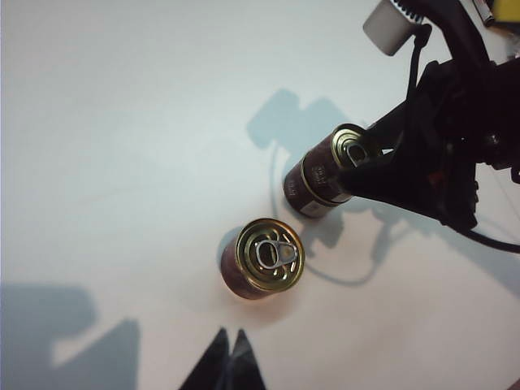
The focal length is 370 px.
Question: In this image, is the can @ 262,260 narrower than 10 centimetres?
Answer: Yep

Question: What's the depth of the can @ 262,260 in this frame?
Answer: Depth: 25.5 centimetres.

